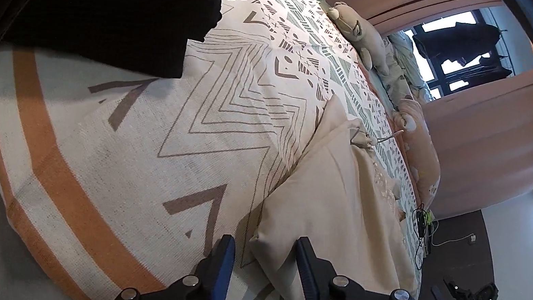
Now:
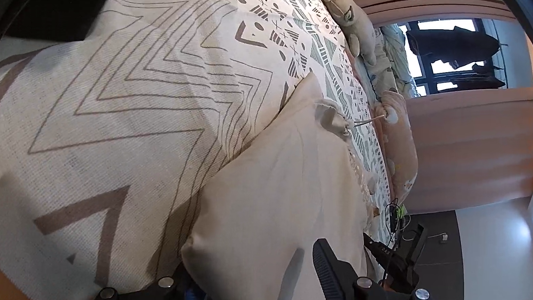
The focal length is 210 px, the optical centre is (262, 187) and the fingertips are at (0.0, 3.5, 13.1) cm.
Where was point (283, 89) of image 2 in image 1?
[315, 112]
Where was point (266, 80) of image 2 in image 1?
[302, 107]
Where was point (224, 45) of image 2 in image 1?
[272, 82]
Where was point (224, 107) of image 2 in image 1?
[279, 130]
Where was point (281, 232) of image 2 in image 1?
[323, 233]
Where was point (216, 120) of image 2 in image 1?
[276, 140]
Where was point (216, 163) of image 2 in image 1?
[279, 171]
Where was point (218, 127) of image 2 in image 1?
[278, 145]
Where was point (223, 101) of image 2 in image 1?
[278, 126]
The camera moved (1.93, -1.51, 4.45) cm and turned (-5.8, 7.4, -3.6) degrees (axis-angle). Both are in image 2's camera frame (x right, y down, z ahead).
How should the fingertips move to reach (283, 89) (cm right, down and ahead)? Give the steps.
Same point in image 1: (315, 112)
Lens distortion: too large to triangulate
Depth by eye ~ 19.0 cm
Right of the camera ~ 2.0 cm
Down from the camera ~ -9.6 cm
Offset = (right, down, depth) - fingertips = (2.0, -9.6, 19.0) - (0.0, 3.5, 13.1) = (2.0, -13.1, 5.9) cm
Is that point where the fingertips would close? no
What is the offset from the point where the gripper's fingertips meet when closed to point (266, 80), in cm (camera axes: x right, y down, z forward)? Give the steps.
Same point in image 1: (302, 107)
Lens distortion: too large to triangulate
Depth by eye ~ 16.6 cm
Right of the camera ~ 0.3 cm
Down from the camera ~ -9.2 cm
Offset = (right, down, depth) - fingertips = (0.3, -9.2, 16.6) - (0.0, 3.5, 13.1) = (0.3, -12.7, 3.5) cm
Is that point where the fingertips would close? no
